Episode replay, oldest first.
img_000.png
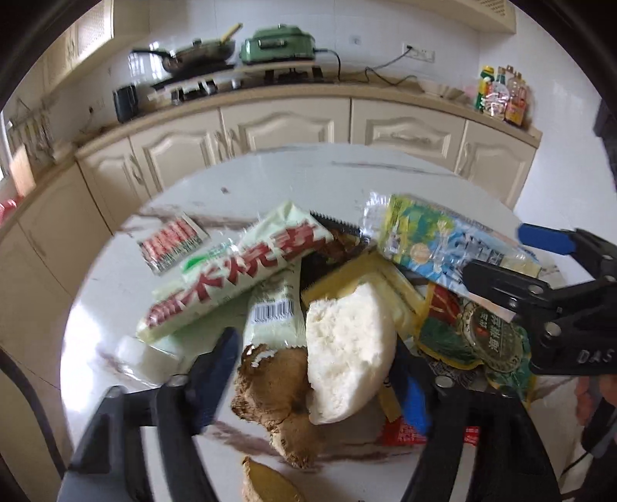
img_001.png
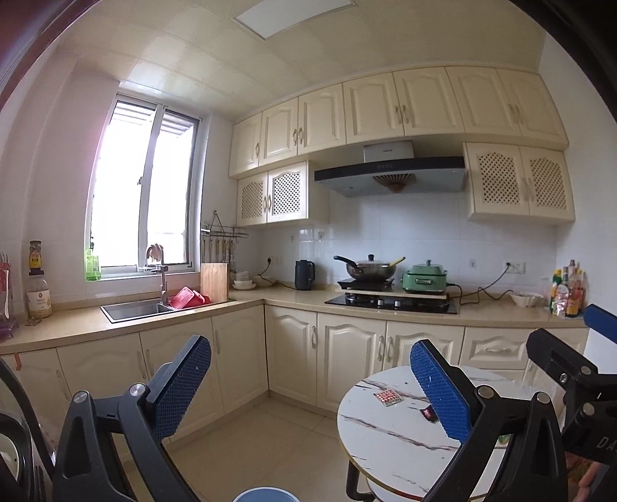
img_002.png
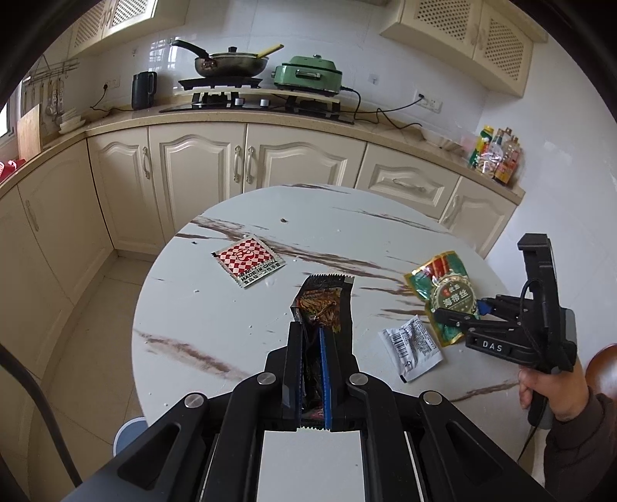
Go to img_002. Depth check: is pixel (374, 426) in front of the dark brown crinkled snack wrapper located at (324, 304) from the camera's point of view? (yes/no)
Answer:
yes
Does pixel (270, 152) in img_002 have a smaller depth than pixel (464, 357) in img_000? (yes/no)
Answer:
no
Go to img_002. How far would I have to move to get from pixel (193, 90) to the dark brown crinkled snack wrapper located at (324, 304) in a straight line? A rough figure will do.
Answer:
around 41 inches
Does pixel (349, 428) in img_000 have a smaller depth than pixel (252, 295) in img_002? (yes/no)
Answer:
yes
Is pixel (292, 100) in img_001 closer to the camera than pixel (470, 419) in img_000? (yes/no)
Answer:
no
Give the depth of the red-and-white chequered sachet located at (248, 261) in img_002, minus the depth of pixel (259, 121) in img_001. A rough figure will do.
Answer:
-66 inches
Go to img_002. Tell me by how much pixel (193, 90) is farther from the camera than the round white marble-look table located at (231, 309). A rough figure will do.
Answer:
around 18 inches
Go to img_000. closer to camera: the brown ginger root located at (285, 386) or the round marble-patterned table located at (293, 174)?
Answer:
the brown ginger root
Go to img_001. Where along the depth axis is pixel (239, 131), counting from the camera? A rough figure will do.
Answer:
around 83 inches
